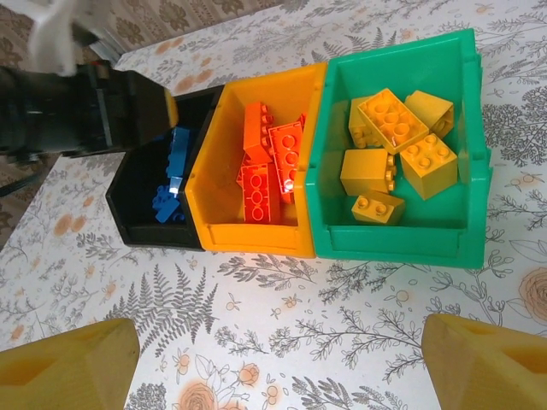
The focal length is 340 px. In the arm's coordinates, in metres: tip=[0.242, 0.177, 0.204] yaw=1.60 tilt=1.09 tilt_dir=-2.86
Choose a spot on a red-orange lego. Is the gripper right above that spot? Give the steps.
Red-orange lego: at (261, 192)
Where the gripper would land: (396, 386)
Gap right in the image ≈ -0.086 m
Gap up in the image ≈ 0.172 m
Image right, in the arm's axes = (cos(yaw), sin(yaw)) = (cos(1.60), sin(1.60)) = (-0.029, 1.000)
Image up, in the arm's axes = (-sin(yaw), cos(yaw)) = (-1.000, -0.029)
Move = gap right * image right + gap up * image up = -0.086 * (-0.029, 1.000) + 0.172 * (-1.000, -0.029) = (-0.170, -0.091) m
Goal = tip + move = (0.242, 0.177) + (-0.170, -0.091) = (0.072, 0.086) m
Distance to move = sqrt((-0.170)^2 + (-0.091)^2) = 0.193 m
Lined up (within 0.02 m)? 0.193 >= 0.02, so no
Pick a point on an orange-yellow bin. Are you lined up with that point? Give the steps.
Orange-yellow bin: at (291, 93)
Where the gripper would land: (396, 386)
Gap right in the image ≈ -0.038 m
Gap up in the image ≈ 0.269 m
Image right, in the arm's axes = (cos(yaw), sin(yaw)) = (cos(1.60), sin(1.60)) = (-0.029, 1.000)
Image up, in the arm's axes = (-sin(yaw), cos(yaw)) = (-1.000, -0.029)
Move = gap right * image right + gap up * image up = -0.038 * (-0.029, 1.000) + 0.269 * (-1.000, -0.029) = (-0.268, -0.046) m
Goal = tip + move = (0.242, 0.177) + (-0.268, -0.046) = (-0.026, 0.131) m
Distance to move = sqrt((-0.268)^2 + (-0.046)^2) = 0.272 m
Lined up (within 0.02 m)? 0.272 >= 0.02, so no
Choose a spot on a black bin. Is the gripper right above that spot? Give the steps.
Black bin: at (139, 175)
Where the gripper would land: (396, 386)
Gap right in the image ≈ -0.241 m
Gap up in the image ≈ 0.236 m
Image right, in the arm's axes = (cos(yaw), sin(yaw)) = (cos(1.60), sin(1.60)) = (-0.029, 1.000)
Image up, in the arm's axes = (-sin(yaw), cos(yaw)) = (-1.000, -0.029)
Move = gap right * image right + gap up * image up = -0.241 * (-0.029, 1.000) + 0.236 * (-1.000, -0.029) = (-0.229, -0.248) m
Goal = tip + move = (0.242, 0.177) + (-0.229, -0.248) = (0.013, -0.071) m
Distance to move = sqrt((-0.229)^2 + (-0.248)^2) = 0.338 m
Lined up (within 0.02 m)? 0.338 >= 0.02, so no
